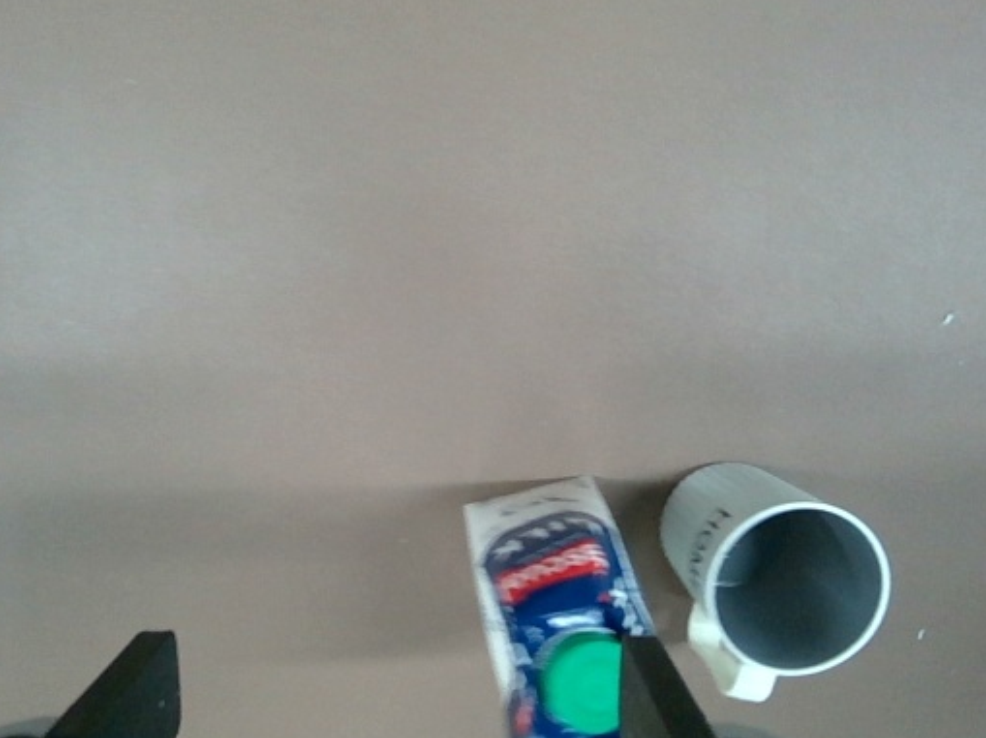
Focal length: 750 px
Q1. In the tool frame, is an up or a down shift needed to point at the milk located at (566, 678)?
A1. Down

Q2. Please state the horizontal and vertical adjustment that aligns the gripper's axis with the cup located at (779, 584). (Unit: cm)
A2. Right by 19.3 cm, down by 6.3 cm

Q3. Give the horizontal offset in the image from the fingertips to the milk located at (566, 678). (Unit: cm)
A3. Right by 5.0 cm

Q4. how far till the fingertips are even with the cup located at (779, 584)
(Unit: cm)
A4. 24.2 cm

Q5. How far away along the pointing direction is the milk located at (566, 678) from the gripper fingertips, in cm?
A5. 7.7 cm

